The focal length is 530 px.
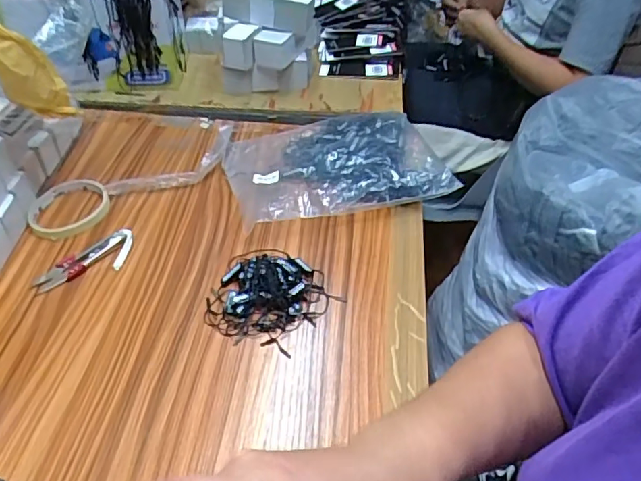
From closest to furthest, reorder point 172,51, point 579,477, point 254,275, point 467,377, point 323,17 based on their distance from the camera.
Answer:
1. point 579,477
2. point 467,377
3. point 254,275
4. point 172,51
5. point 323,17

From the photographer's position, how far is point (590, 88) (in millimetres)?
867

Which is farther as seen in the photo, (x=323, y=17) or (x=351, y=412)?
(x=323, y=17)

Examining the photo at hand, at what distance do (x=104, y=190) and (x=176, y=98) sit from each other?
0.712 feet

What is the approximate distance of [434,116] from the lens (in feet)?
3.779

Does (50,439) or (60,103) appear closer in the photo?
(50,439)

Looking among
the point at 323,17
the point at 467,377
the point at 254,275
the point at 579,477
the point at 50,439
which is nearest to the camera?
the point at 579,477

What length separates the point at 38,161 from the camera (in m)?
0.630

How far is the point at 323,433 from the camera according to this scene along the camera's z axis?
0.427 metres

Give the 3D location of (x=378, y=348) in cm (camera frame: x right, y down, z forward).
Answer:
(5.3, 9.9, 48.6)

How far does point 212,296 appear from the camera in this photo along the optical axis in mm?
524

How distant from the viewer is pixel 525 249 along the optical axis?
80.6 cm

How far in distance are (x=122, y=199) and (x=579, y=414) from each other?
52.5 cm

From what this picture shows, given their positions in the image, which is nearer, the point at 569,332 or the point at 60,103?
the point at 569,332

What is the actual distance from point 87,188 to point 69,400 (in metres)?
0.282

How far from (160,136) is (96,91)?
14.7cm

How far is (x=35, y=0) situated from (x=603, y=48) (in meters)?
0.930

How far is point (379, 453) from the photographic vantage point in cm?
24.0

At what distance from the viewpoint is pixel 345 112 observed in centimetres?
73.2

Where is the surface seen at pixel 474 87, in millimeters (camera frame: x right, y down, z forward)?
(330, -329, 1147)

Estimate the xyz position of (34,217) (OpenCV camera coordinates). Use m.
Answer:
(-0.323, -0.026, 0.602)

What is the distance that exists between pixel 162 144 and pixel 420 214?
0.349m

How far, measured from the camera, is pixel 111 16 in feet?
2.319
